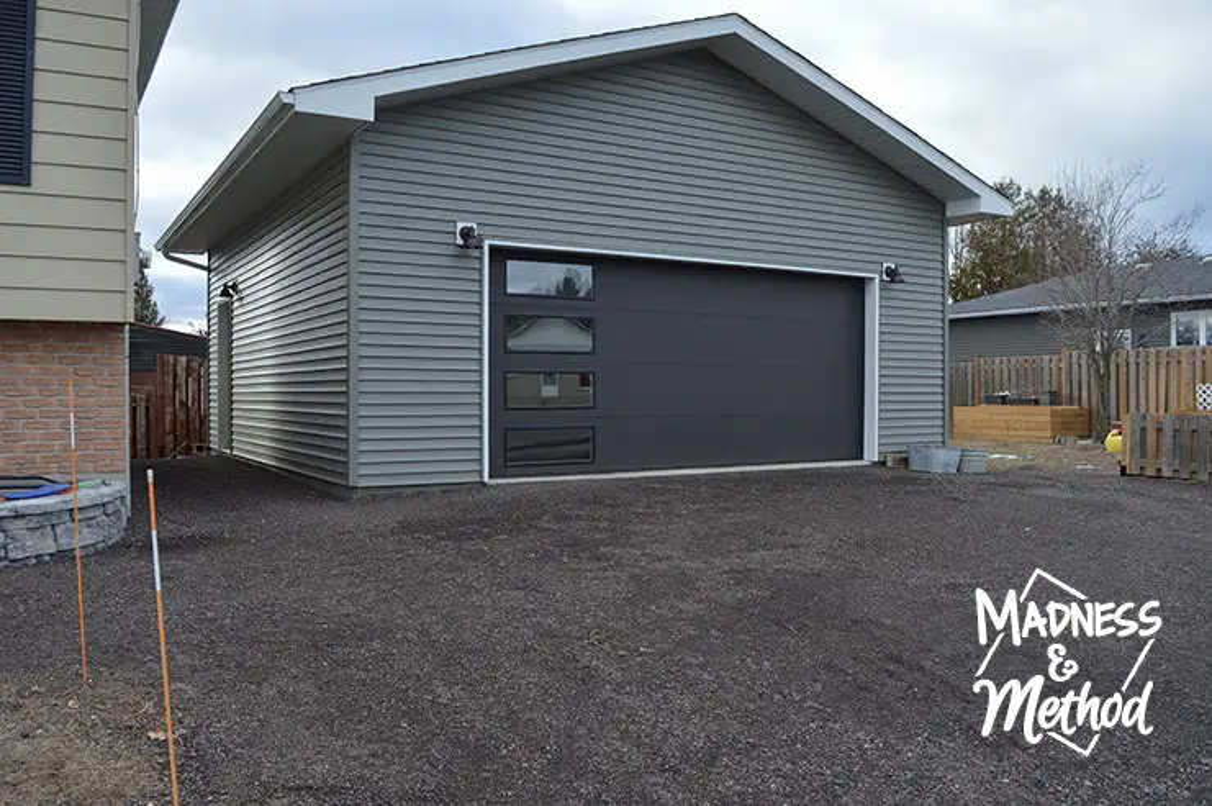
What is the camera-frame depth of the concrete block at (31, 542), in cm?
541.4
